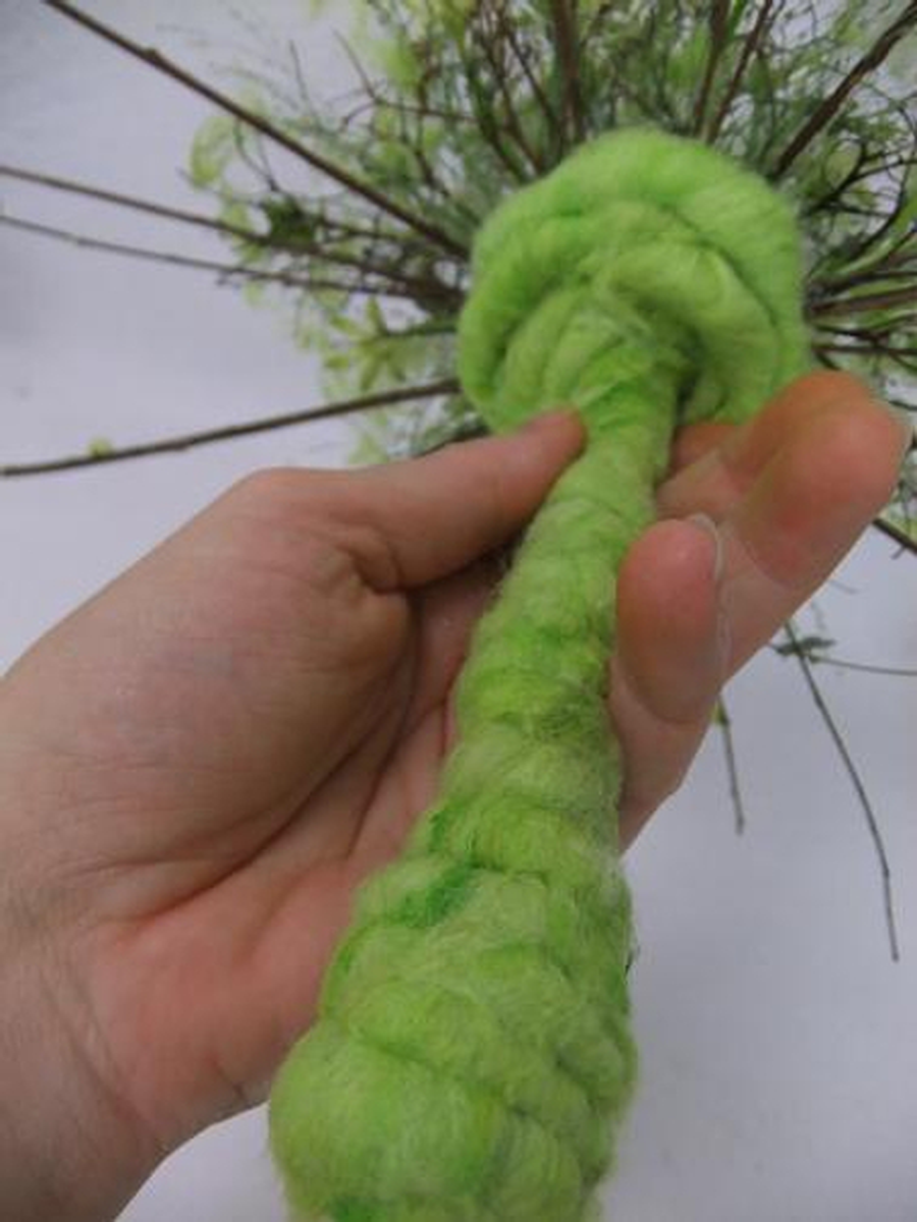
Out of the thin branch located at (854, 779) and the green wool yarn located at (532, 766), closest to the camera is the green wool yarn.
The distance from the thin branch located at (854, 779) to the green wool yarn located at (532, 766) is 0.173 m.
